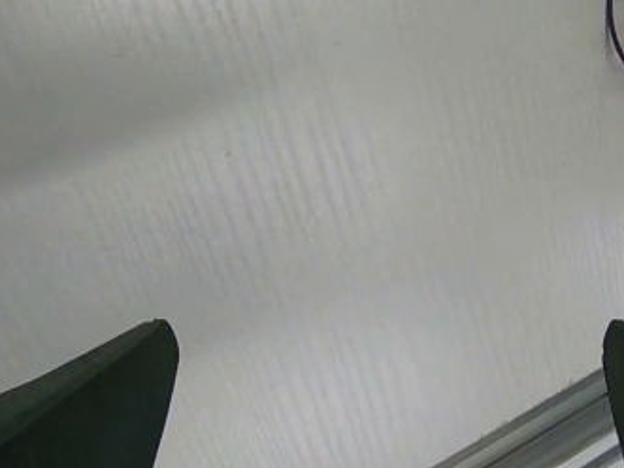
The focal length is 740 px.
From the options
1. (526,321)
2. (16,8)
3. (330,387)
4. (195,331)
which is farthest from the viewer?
(526,321)

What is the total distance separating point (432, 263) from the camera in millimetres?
267

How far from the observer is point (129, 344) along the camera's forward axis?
132 mm

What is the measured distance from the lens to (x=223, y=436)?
0.26 meters

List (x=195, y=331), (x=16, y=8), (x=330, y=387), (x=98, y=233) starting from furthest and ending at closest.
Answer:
(x=330, y=387) → (x=195, y=331) → (x=98, y=233) → (x=16, y=8)

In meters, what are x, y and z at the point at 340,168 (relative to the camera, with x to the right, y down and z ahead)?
(0.010, -0.021, 0.241)

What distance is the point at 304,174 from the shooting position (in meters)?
0.24

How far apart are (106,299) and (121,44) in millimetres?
73

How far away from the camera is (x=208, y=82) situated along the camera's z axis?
0.22 meters

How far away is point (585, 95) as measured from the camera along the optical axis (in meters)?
0.27

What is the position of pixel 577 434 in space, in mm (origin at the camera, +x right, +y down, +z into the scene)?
(124, 94, 331)

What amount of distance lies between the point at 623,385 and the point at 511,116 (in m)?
0.15

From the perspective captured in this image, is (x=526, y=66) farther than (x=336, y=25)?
Yes

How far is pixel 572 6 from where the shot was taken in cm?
25.4

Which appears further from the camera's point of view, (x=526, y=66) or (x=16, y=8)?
(x=526, y=66)

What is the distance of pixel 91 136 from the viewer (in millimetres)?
210

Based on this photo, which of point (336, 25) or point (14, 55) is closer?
point (14, 55)

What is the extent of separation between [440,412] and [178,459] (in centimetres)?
10.4

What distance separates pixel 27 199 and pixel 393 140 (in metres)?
0.11

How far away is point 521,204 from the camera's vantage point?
27.3 centimetres

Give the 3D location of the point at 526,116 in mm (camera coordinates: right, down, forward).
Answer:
(78, -43, 261)

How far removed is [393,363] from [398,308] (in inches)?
0.88

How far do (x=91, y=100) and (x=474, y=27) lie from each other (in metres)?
0.12
